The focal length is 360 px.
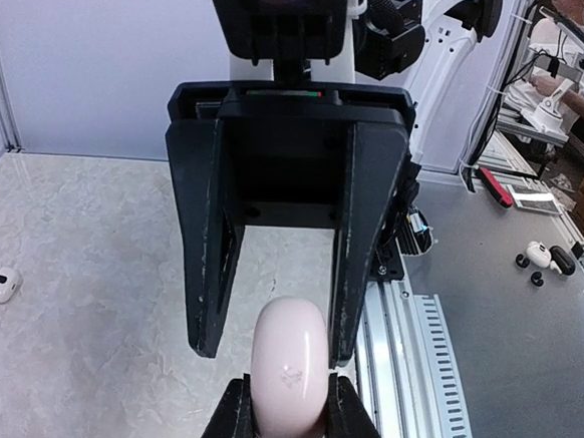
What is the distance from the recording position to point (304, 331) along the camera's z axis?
86 millimetres

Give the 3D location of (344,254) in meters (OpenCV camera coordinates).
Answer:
(0.015, 0.010, 0.100)

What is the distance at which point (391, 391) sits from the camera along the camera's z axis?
350 millimetres

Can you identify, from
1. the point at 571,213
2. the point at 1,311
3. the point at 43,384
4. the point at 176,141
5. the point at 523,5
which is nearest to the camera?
the point at 176,141

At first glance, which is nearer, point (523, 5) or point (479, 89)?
point (523, 5)

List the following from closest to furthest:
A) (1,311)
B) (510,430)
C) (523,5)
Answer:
(510,430) → (1,311) → (523,5)

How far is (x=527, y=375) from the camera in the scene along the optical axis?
36.9 cm

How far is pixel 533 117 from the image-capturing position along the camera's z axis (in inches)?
40.00

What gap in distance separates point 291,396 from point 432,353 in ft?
1.246

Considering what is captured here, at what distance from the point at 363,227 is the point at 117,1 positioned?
24.52 inches

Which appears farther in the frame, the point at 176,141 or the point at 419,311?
the point at 419,311

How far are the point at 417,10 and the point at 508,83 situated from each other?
0.472 meters

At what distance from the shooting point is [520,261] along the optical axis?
522 millimetres

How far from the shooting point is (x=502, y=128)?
0.988m

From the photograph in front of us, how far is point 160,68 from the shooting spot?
1.874 ft

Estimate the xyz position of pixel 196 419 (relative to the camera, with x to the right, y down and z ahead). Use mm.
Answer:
(-94, 199, 304)

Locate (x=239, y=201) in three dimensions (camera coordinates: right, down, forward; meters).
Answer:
(-0.021, -0.007, 0.140)

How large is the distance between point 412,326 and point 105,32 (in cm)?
68.4

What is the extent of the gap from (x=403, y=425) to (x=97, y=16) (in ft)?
2.502

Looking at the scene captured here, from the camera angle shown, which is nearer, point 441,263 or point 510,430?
point 510,430

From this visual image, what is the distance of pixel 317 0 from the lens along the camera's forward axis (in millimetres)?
78

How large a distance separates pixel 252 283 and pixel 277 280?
0.033 m

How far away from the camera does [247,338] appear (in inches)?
15.12
